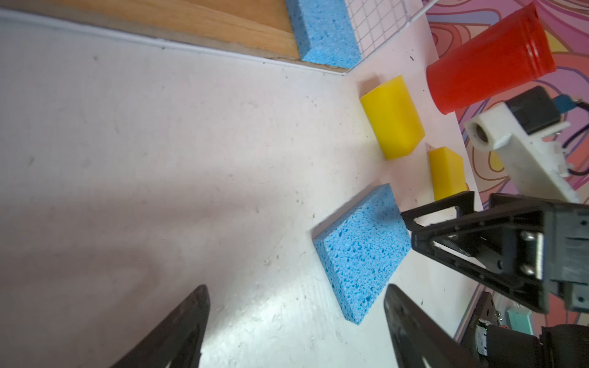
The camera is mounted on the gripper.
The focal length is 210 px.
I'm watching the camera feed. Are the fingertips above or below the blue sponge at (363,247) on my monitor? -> below
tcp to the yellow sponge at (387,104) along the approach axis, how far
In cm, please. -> 19.2 cm
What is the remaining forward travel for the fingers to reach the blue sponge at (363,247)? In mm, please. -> 83 mm
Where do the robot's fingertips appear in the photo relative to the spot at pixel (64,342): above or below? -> above
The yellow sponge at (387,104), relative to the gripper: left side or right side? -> right
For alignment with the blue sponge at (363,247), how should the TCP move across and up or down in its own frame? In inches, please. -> right by 2.5 in / down by 2.0 in
